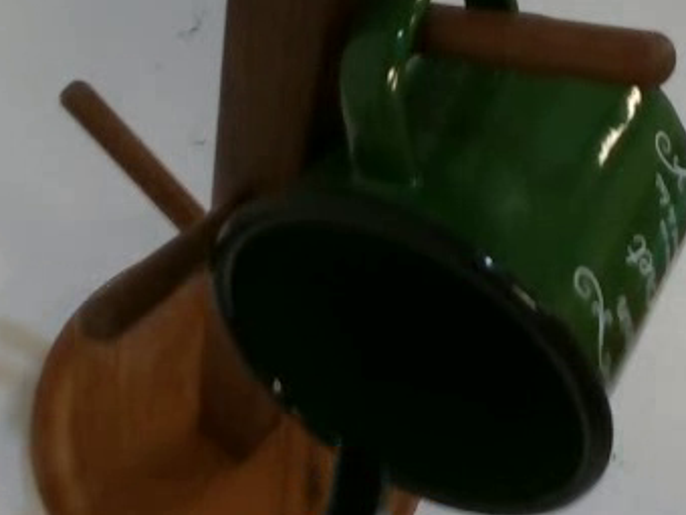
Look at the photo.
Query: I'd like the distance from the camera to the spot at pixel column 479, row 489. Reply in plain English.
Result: Relative to the camera, the spot at pixel column 479, row 489 sits at a depth of 27cm.
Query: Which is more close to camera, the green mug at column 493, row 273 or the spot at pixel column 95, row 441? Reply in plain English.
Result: Between the spot at pixel column 95, row 441 and the green mug at column 493, row 273, the nearer to the camera turns out to be the green mug at column 493, row 273.
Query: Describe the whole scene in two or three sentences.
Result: A shiny green mug with a dark rim and white cursive lettering hangs by its handle from a wooden peg. The peg is part of a brown wooden stand with a post, other pegs and a rounded base. The stand is on a pale, whitish surface, and a dark tip pokes in from the bottom edge.
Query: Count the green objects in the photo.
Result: There is one green object.
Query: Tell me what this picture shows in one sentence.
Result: The picture shows a green mug with white lettering hanging on a wooden stand with pegs.
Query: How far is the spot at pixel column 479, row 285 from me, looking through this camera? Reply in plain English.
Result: Seen from the camera, the spot at pixel column 479, row 285 lies at a depth of 22cm.
